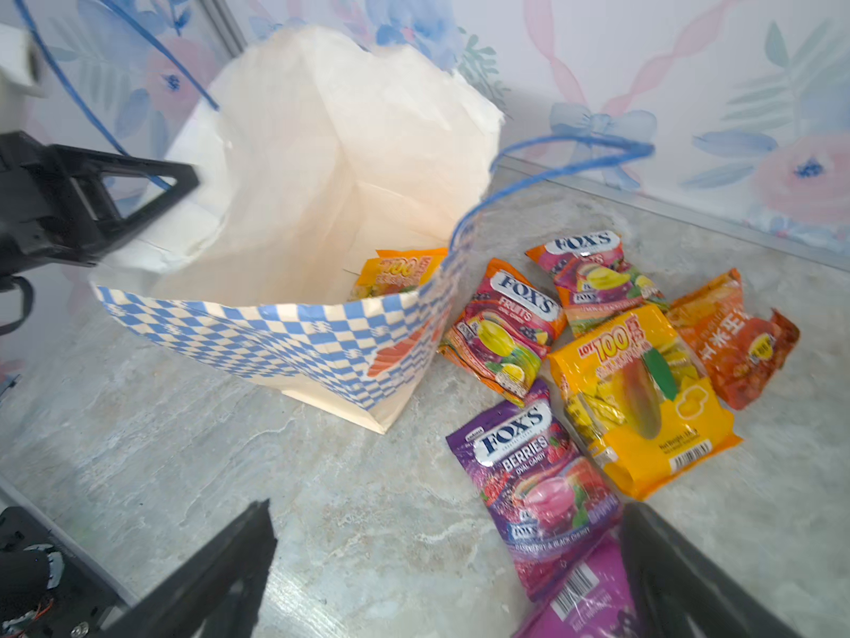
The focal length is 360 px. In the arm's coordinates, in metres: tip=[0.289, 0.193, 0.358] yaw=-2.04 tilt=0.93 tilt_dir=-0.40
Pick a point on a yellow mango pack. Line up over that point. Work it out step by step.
Yellow mango pack: at (652, 421)
Going straight down, the gripper lands at: (466, 512)
Error right in the picture ≈ 0.197 m
Error up in the picture ≈ 0.078 m
Picture right, in the arm's axes = (cos(yaw), sin(yaw)) = (cos(-2.04), sin(-2.04)) = (-0.452, -0.892)
Picture up, in the arm's axes = (-sin(yaw), cos(yaw)) = (0.892, -0.452)
Move = error right * picture right + error up * picture up = 0.197 * (-0.452, -0.892) + 0.078 * (0.892, -0.452) = (-0.019, -0.211) m
Target = tip + move = (0.289, 0.193) + (-0.019, -0.211) = (0.270, -0.018) m
Distance to move = sqrt((-0.019)^2 + (-0.211)^2) = 0.212 m
Already lined up (within 0.02 m)? 0.212 >= 0.02, so no
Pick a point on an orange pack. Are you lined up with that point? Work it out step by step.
Orange pack: at (740, 344)
Going straight down, the gripper lands at: (466, 512)
Error right in the picture ≈ 0.297 m
Error up in the picture ≈ 0.147 m
Picture right, in the arm's axes = (cos(yaw), sin(yaw)) = (cos(-2.04), sin(-2.04)) = (-0.452, -0.892)
Picture up, in the arm's axes = (-sin(yaw), cos(yaw)) = (0.892, -0.452)
Move = error right * picture right + error up * picture up = 0.297 * (-0.452, -0.892) + 0.147 * (0.892, -0.452) = (-0.003, -0.331) m
Target = tip + move = (0.289, 0.193) + (-0.003, -0.331) = (0.286, -0.138) m
Distance to move = sqrt((-0.003)^2 + (-0.331)^2) = 0.331 m
Lined up (within 0.02 m)? 0.331 >= 0.02, so no
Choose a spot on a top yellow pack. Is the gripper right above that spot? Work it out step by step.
Top yellow pack: at (400, 271)
Going straight down, the gripper lands at: (466, 512)
Error right in the picture ≈ -0.074 m
Error up in the picture ≈ 0.259 m
Picture right, in the arm's axes = (cos(yaw), sin(yaw)) = (cos(-2.04), sin(-2.04)) = (-0.452, -0.892)
Picture up, in the arm's axes = (-sin(yaw), cos(yaw)) = (0.892, -0.452)
Move = error right * picture right + error up * picture up = -0.074 * (-0.452, -0.892) + 0.259 * (0.892, -0.452) = (0.264, -0.051) m
Target = tip + move = (0.289, 0.193) + (0.264, -0.051) = (0.553, 0.142) m
Distance to move = sqrt(0.264^2 + (-0.051)^2) = 0.269 m
Lined up (within 0.02 m)? 0.269 >= 0.02, so no
